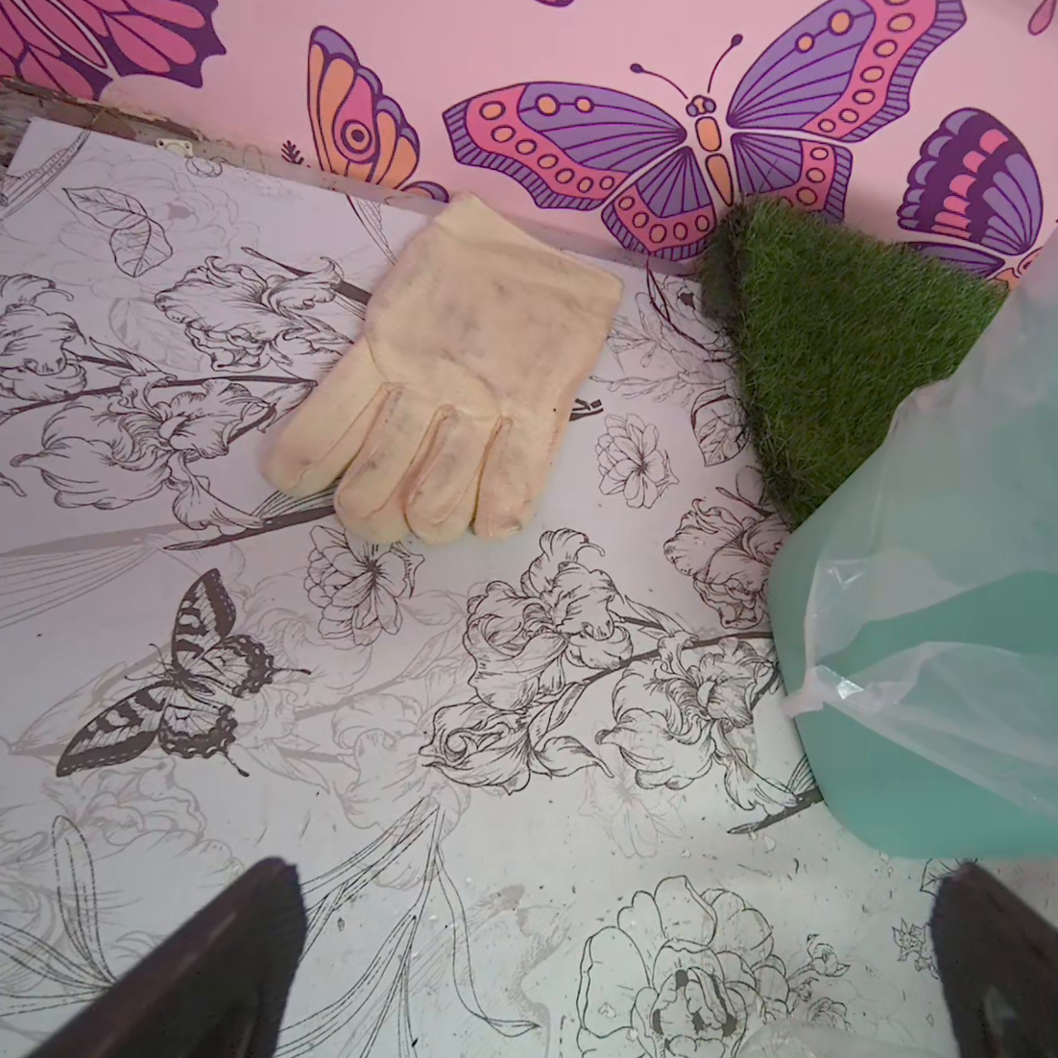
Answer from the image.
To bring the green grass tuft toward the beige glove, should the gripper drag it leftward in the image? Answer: yes
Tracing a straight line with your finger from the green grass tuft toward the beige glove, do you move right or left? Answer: left
